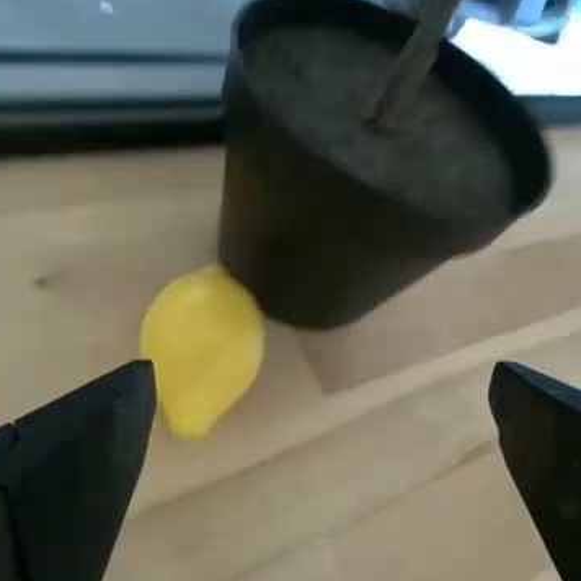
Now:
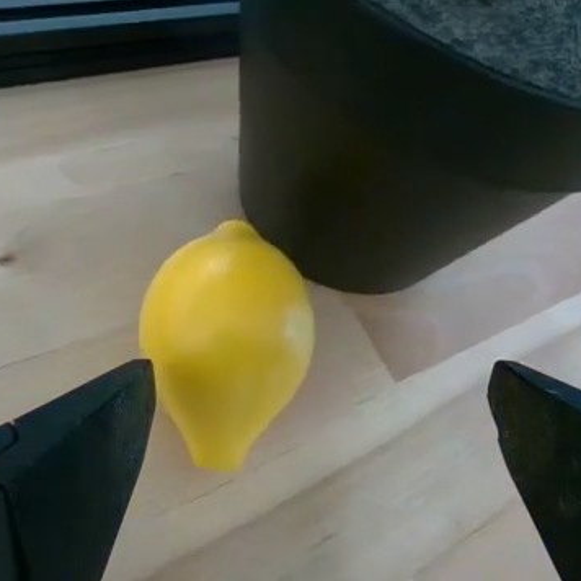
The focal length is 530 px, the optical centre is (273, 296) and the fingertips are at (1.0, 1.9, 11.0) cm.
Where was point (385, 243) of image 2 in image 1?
[321, 289]
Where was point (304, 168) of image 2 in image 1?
[264, 233]
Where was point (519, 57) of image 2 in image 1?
[406, 173]
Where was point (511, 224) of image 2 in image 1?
[407, 282]
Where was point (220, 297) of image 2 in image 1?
[199, 318]
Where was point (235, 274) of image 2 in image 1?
[211, 303]
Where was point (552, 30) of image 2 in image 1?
[432, 157]
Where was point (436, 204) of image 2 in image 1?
[352, 263]
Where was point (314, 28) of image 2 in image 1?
[271, 148]
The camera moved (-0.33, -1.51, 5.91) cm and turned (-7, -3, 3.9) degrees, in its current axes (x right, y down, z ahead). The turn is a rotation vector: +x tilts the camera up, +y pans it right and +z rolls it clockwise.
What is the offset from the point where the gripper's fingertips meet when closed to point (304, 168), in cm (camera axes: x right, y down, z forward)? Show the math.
Same point in image 1: (264, 233)
Lens distortion: small
Without the rotation = (264, 233) rotated by (7, 3, -3.9) degrees = (285, 166)
Disparity in x = 285 − 304 = -19 px
Pixels from centre = 285 − 273 = 12 px
Depth = (focal length × move right − pixels from centre × move ahead) / disparity = (530 × (-0.33) − 12 × 5.91) / (-19) = (-174.9 − 70.92) / (-19) = -245.82 / (-19) = 12.9 cm
Right of the camera = (x − centre x) × depth / focal length = (304 − 273) × 12.9 / 530 = 0.8 cm
Down from the camera = (y − centre y) × depth / focal length = (168 − 296) × 12.9 / 530 = -3.1 cm
Offset = (right, down, depth) − fingertips = (0.8, -3.1, 12.9) − (1.0, 1.9, 11.0) = (-0.2, -5.0, 1.9) cm
Would the fingertips close on that exact spot? no
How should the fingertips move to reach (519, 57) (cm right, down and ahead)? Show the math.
Same point in image 1: (406, 173)
Lens distortion: small
Without the rotation = (406, 173) rotated by (7, 3, -3.9) degrees = (430, 90)
Disparity in x = 430 − 519 = -89 px
Pixels from centre = 430 − 273 = 157 px
Depth = (focal length × move right − pixels from centre × move ahead) / disparity = (530 × (-0.33) − 157 × 5.91) / (-89) = (-174.9 − 927.87) / (-89) = -1102.77 / (-89) = 12.4 cm
Right of the camera = (x − centre x) × depth / focal length = (519 − 273) × 12.4 / 530 = 5.8 cm
Down from the camera = (y − centre y) × depth / focal length = (57 − 296) × 12.4 / 530 = -5.6 cm
Offset = (right, down, depth) − fingertips = (5.8, -5.6, 12.4) − (1.0, 1.9, 11.0) = (4.8, -7.5, 1.4) cm
Would the fingertips close on that exact spot? no
